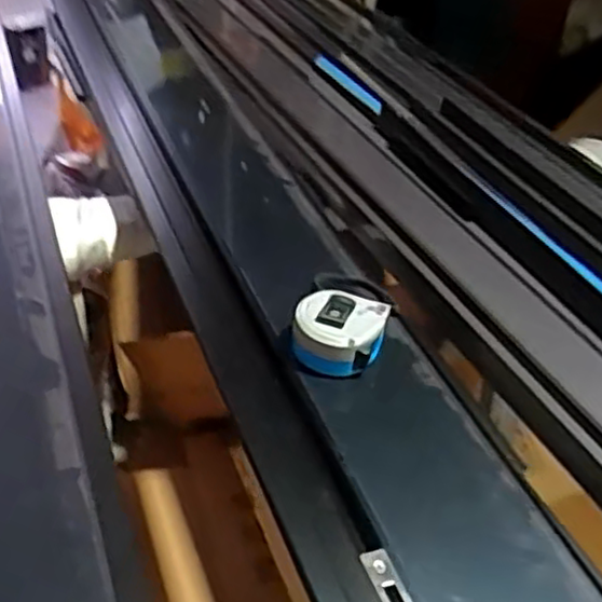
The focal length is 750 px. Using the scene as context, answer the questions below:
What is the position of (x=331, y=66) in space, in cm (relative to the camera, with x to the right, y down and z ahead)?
(4.2, -33.4, 111.3)

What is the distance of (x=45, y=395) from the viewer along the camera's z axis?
0.578 metres

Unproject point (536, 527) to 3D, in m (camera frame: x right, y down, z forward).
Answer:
(0.150, 0.146, 0.482)

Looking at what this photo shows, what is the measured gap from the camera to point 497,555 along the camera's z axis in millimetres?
459

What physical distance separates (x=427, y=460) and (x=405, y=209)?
1.258 ft

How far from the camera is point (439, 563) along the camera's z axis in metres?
0.452

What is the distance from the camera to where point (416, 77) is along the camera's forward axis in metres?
1.158

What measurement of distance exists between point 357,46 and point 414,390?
2.670 ft

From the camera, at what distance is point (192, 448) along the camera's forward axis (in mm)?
1450

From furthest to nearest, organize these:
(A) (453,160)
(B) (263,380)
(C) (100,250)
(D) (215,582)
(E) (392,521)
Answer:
(D) (215,582)
(A) (453,160)
(C) (100,250)
(B) (263,380)
(E) (392,521)

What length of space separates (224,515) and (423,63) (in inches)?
33.48

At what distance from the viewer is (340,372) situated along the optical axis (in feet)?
1.851

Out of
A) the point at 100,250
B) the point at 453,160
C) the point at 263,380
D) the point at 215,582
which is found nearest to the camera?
the point at 263,380

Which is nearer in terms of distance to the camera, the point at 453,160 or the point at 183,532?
the point at 453,160

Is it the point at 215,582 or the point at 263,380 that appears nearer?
the point at 263,380

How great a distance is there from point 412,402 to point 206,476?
3.049ft

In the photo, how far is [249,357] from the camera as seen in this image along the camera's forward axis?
0.579 metres

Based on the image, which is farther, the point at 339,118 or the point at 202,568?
the point at 202,568

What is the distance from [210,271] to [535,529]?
35.4 cm

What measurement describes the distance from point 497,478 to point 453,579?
8.8 cm

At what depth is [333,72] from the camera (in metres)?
1.105

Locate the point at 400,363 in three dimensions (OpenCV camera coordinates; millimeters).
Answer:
(78, 50, 595)

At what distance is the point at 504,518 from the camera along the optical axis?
1.581 ft
